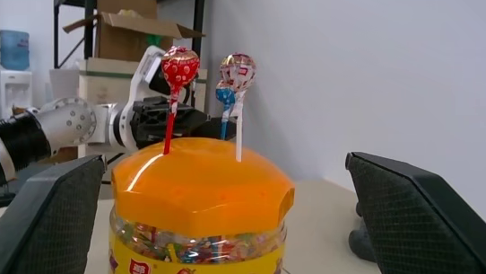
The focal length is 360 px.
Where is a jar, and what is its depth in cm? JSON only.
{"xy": [196, 237], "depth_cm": 23.7}
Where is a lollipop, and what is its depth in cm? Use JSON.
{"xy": [181, 62], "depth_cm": 27.0}
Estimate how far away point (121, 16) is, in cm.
98.8
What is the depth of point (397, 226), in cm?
7.6
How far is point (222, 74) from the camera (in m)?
0.285
